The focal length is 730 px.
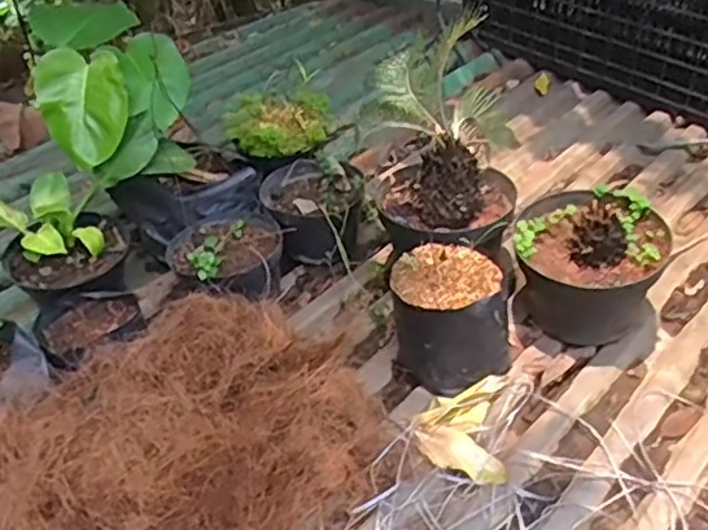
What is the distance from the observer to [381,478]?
86.3 cm

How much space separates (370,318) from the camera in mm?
1089

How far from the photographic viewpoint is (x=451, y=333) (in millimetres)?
921

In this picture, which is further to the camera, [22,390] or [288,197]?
[288,197]

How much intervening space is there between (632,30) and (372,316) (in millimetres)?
925

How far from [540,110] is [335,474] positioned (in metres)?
1.13

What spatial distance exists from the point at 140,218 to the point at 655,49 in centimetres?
109.4

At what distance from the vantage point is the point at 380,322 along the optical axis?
42.89 inches

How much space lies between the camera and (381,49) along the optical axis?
1.84 meters

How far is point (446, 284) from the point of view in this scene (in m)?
0.96

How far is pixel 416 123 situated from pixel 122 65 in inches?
16.38

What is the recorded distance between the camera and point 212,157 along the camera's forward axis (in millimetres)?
1231

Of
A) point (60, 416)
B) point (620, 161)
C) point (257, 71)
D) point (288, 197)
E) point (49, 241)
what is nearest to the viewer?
point (60, 416)

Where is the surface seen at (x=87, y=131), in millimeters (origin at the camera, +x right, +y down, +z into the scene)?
(-369, -185, 1030)

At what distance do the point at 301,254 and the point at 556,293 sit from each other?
413 millimetres

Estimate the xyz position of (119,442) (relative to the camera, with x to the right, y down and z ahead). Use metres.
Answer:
(-0.243, 0.185, 0.780)

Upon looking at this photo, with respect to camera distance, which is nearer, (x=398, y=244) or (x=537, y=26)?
(x=398, y=244)

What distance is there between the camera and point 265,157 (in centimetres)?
121.9

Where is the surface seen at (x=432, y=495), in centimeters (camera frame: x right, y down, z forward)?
(9.4, 27.6, 87.7)

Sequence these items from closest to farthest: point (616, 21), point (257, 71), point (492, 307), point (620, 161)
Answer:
point (492, 307), point (620, 161), point (616, 21), point (257, 71)

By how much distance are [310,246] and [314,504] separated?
475 millimetres

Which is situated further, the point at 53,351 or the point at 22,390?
the point at 53,351

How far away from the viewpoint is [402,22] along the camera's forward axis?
6.151ft
